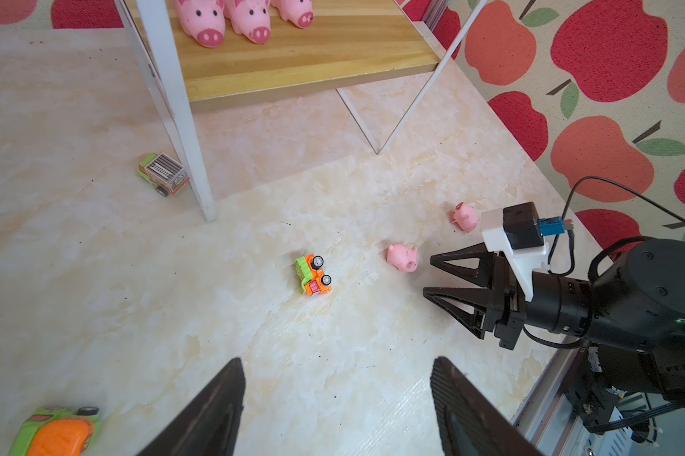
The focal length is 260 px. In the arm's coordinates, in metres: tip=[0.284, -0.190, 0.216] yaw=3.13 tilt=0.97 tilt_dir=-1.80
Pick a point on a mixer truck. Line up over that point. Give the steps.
Mixer truck: pixel (55, 432)
Going straight down, the gripper lands at: (280, 365)
Gap right in the picture: about -0.156 m
Gap up in the picture: about -0.037 m
Picture right, in the arm's axes = (cos(yaw), sin(yaw)) = (cos(3.13), sin(3.13)) = (-1.000, 0.012)
Picture up, in the arm's axes = (-sin(yaw), cos(yaw)) = (-0.012, -1.000)
Move = gap right * picture right + gap up * picture up = -0.156 * (-1.000, 0.012) + (-0.037) * (-0.012, -1.000) = (0.156, 0.035) m
Goal = tip + move = (0.284, -0.190) + (0.156, 0.035) = (0.440, -0.155) m
Length of the move = sqrt(0.156^2 + 0.035^2) = 0.160 m
Lined up before moving (within 0.02 m)? 0.160 >= 0.02, so no
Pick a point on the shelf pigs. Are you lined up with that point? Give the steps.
Shelf pigs: pixel (201, 24)
Going straight down, the gripper lands at: (280, 365)
Gap right in the picture: about -0.092 m
Gap up in the picture: about 0.202 m
Picture right, in the arm's axes = (cos(yaw), sin(yaw)) = (cos(3.13), sin(3.13)) = (-1.000, 0.012)
Picture up, in the arm's axes = (-sin(yaw), cos(yaw)) = (-0.012, -1.000)
Move = gap right * picture right + gap up * picture up = -0.092 * (-1.000, 0.012) + 0.202 * (-0.012, -1.000) = (0.090, -0.203) m
Goal = tip + move = (0.284, -0.190) + (0.090, -0.203) = (0.374, -0.393) m
Length of the move = sqrt(0.090^2 + (-0.203)^2) = 0.222 m
Lined up (within 0.02 m)? 0.222 >= 0.02, so no
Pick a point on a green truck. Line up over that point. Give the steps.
Green truck: pixel (163, 174)
Going straight down, the gripper lands at: (280, 365)
Gap right in the picture: about -0.143 m
Gap up in the picture: about 0.173 m
Picture right, in the arm's axes = (cos(yaw), sin(yaw)) = (cos(3.13), sin(3.13)) = (-1.000, 0.012)
Picture up, in the arm's axes = (-sin(yaw), cos(yaw)) = (-0.012, -1.000)
Move = gap right * picture right + gap up * picture up = -0.143 * (-1.000, 0.012) + 0.173 * (-0.012, -1.000) = (0.141, -0.175) m
Goal = tip + move = (0.284, -0.190) + (0.141, -0.175) = (0.425, -0.365) m
Length of the move = sqrt(0.141^2 + (-0.175)^2) = 0.225 m
Lined up before moving (within 0.02 m)? 0.225 >= 0.02, so no
